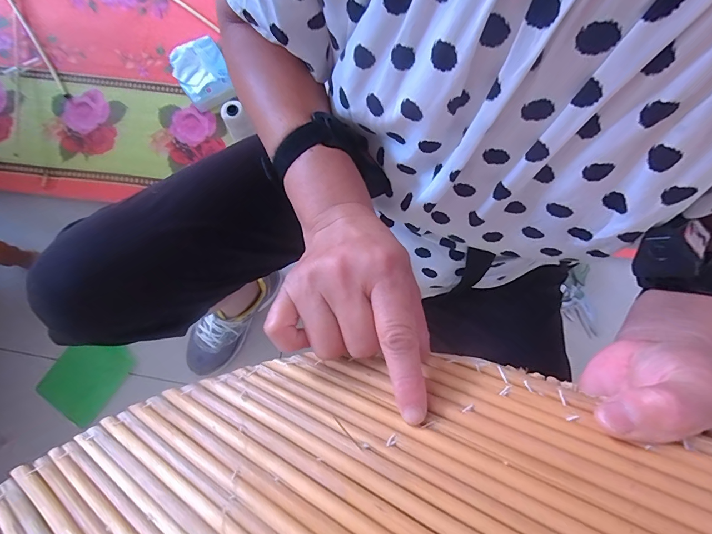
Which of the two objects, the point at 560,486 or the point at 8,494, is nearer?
the point at 560,486

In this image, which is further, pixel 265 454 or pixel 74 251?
pixel 74 251

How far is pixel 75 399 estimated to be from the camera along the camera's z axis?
28.84 inches

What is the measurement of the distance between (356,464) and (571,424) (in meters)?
0.104

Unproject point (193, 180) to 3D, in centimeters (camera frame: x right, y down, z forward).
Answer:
(-15.2, -8.1, 33.3)

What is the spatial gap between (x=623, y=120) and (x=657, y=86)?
20mm

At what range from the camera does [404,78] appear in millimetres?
224

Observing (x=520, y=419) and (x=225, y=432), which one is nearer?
(x=520, y=419)

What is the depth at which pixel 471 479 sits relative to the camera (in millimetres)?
162

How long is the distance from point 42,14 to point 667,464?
49.30 inches

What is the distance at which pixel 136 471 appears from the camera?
0.650ft

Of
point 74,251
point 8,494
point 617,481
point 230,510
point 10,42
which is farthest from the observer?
point 10,42

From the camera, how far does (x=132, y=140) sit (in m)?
0.775

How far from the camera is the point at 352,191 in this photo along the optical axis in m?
0.259

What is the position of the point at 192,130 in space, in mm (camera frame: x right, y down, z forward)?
(-365, -303, 789)

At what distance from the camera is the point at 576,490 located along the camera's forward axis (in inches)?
5.96

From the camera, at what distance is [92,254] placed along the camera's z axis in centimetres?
27.5

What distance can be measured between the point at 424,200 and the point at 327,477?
0.202 meters

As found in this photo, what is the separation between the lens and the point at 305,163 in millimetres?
268

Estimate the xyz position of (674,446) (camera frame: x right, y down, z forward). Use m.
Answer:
(0.137, 0.077, 0.158)

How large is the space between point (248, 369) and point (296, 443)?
6.4cm

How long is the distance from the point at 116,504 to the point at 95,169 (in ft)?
2.628

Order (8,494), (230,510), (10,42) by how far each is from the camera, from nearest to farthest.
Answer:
(230,510) < (8,494) < (10,42)
